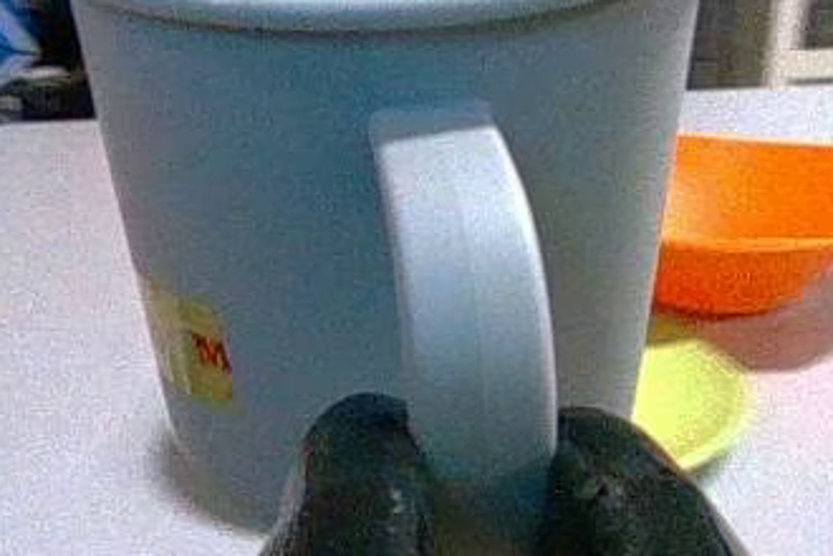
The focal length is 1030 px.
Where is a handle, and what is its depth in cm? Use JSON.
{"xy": [470, 274], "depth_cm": 8.4}
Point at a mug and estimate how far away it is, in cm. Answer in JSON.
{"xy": [384, 56], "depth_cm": 9.5}
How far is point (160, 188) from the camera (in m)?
0.120
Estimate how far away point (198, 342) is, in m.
0.131
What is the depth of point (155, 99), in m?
0.110
